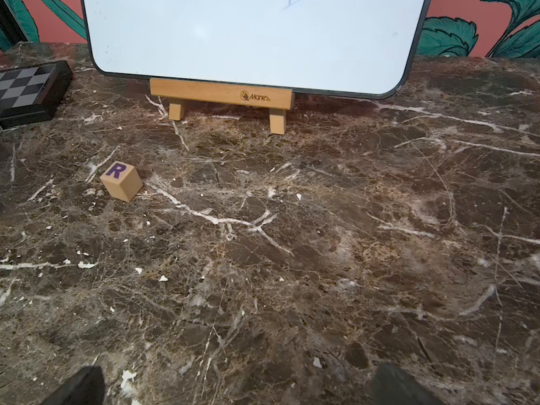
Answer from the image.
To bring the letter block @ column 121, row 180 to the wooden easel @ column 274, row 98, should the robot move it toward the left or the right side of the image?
right

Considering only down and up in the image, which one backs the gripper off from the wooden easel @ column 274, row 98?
down

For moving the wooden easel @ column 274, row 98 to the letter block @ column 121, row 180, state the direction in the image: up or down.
down

